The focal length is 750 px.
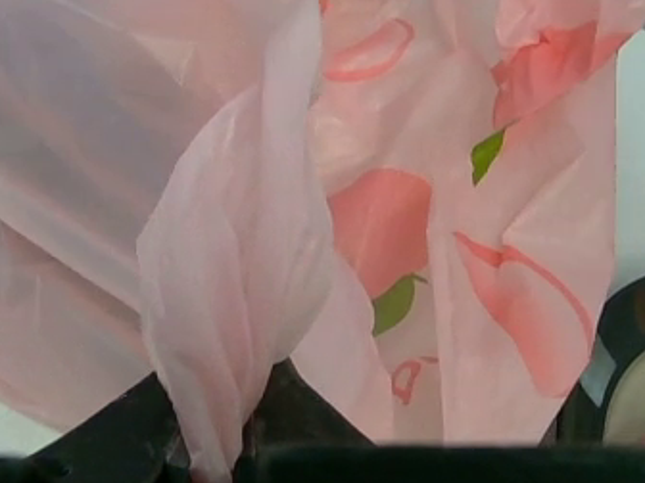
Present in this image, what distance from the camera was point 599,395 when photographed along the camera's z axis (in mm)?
354

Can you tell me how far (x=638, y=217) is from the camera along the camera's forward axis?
432 millimetres

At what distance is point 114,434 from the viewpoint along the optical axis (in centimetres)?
8.3

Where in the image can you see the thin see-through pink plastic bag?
(235, 119)

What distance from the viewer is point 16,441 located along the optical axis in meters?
0.27

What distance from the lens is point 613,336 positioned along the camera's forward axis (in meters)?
0.37
